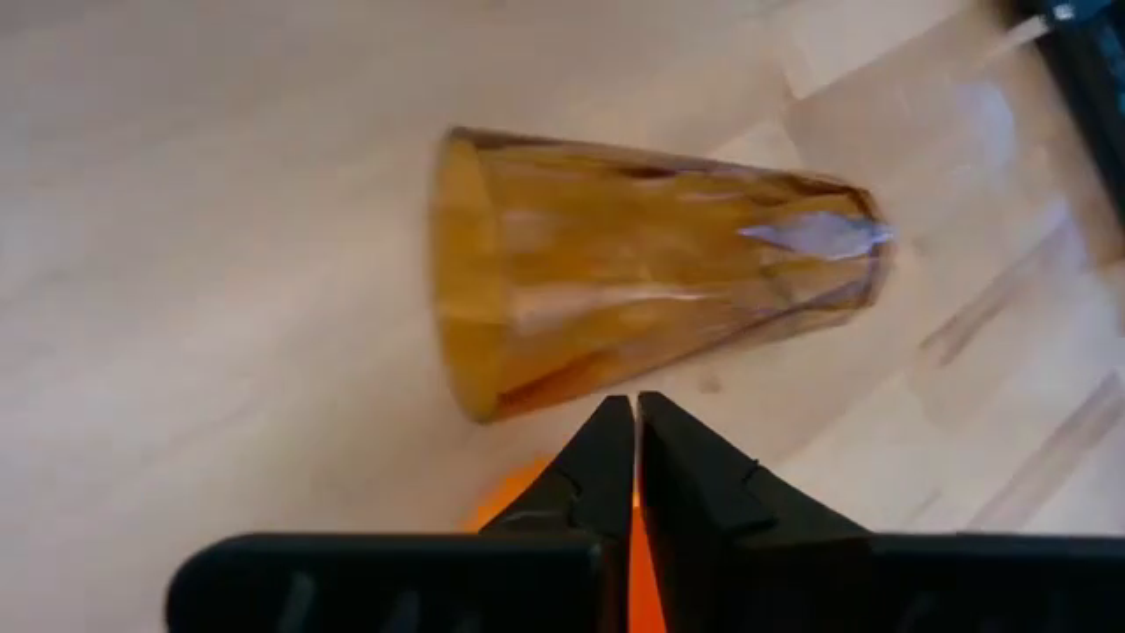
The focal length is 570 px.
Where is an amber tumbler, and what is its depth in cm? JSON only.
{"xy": [626, 255], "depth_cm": 15.4}
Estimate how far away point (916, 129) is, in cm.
30.2
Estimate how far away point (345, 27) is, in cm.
20.7
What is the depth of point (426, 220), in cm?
21.3
